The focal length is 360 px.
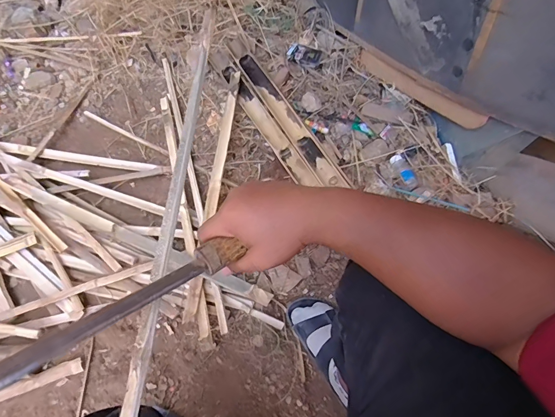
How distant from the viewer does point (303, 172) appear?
970 mm

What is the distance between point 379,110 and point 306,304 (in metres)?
0.589

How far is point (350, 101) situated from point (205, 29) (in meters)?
0.694

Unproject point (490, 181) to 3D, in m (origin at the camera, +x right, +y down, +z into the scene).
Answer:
(0.537, -0.067, 0.903)

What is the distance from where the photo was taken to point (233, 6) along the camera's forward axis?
1280 mm

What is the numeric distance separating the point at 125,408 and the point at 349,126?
0.896 m

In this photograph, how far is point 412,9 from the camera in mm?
899

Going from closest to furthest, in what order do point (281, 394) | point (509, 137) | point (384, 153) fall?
point (281, 394), point (509, 137), point (384, 153)

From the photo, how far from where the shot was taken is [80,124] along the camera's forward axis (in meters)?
1.129

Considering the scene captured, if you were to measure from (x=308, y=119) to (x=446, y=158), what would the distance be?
1.306 feet

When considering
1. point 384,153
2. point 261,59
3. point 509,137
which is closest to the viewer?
point 509,137

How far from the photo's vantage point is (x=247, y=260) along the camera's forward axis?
1.171 feet

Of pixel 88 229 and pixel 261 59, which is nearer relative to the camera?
pixel 88 229

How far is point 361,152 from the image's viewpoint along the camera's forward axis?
1.002 m

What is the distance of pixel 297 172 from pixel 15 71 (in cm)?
103.4

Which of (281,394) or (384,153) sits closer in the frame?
(281,394)

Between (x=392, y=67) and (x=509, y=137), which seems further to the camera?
(x=392, y=67)

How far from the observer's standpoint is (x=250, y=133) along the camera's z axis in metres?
1.065

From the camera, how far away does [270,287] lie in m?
0.826

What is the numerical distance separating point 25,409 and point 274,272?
59.4 cm

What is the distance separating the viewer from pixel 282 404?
0.729 metres

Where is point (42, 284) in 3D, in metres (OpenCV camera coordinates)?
(-0.549, 0.178, 0.837)

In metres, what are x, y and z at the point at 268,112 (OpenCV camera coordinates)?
(-0.026, -0.280, 1.052)
